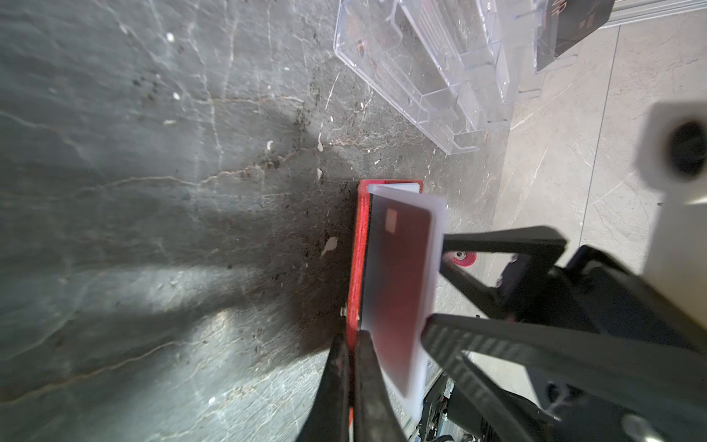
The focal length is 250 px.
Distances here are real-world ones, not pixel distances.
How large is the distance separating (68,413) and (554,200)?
0.803m

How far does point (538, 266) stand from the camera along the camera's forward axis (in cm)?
14.5

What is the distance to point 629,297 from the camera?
0.337 ft

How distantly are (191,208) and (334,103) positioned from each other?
80 millimetres

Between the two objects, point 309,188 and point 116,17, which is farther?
point 309,188

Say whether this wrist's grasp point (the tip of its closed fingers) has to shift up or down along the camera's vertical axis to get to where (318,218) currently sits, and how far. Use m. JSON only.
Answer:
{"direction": "up", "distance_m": 0.047}

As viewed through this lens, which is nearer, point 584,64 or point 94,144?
point 94,144

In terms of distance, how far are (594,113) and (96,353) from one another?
0.864m

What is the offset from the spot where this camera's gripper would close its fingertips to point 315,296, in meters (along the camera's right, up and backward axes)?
(-0.020, 0.006, -0.042)

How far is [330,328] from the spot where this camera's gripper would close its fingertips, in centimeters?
6.0

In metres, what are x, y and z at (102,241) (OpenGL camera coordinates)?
(-0.067, -0.008, -0.066)

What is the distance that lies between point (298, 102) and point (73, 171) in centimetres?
7.4

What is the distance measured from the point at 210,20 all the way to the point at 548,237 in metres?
0.184

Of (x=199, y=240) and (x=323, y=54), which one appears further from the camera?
(x=323, y=54)

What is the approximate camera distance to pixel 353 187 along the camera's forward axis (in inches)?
5.84

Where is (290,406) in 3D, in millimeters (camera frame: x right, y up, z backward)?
(-34, -99, -133)

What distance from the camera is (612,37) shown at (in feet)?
1.883

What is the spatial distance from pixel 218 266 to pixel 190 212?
0.021m

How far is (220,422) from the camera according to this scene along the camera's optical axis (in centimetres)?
10.1

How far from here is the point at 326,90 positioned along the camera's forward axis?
0.120 metres

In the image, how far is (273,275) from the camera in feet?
0.365

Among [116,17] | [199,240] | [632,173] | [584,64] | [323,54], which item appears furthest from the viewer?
[584,64]

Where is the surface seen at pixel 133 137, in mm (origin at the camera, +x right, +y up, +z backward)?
(-60, 18, -68)

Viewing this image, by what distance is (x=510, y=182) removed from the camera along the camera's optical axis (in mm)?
672

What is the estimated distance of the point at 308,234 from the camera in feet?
0.408

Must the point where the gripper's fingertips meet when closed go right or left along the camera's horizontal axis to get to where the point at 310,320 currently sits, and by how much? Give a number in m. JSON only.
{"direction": "left", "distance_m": 0.023}

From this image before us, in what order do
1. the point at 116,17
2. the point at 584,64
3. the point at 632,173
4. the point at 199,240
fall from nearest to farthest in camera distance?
the point at 116,17 → the point at 199,240 → the point at 632,173 → the point at 584,64
